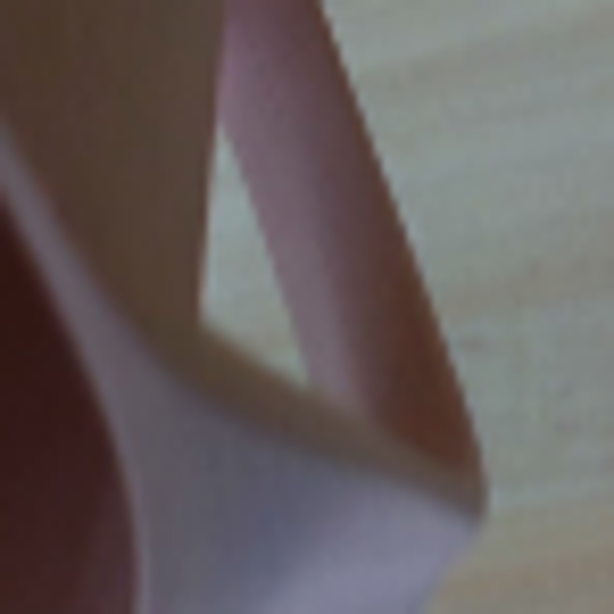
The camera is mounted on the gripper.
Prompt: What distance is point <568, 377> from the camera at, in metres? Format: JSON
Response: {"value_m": 0.18}

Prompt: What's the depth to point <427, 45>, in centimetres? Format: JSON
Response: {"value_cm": 15}

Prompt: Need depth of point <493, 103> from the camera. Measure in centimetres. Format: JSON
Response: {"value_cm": 16}

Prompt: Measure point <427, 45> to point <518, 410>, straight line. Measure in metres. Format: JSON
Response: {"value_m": 0.06}

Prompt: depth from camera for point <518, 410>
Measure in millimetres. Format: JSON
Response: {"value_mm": 183}

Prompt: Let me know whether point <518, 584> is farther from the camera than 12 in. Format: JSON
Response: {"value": false}

